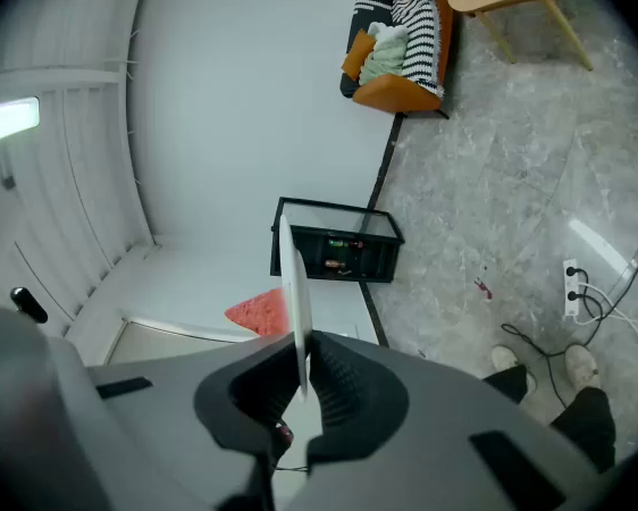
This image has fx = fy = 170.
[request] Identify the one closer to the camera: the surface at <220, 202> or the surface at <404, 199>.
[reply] The surface at <404, 199> is nearer the lens.
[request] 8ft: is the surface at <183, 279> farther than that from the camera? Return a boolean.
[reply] false
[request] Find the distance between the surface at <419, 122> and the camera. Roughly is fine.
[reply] It's 4ft away.
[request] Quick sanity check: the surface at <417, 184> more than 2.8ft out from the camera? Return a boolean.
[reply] true
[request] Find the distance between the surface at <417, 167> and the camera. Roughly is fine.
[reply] Somewhere near 4ft.
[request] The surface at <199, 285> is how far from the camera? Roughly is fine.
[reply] About 5ft.
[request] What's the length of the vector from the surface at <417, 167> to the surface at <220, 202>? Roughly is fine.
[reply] Roughly 6ft in a straight line.
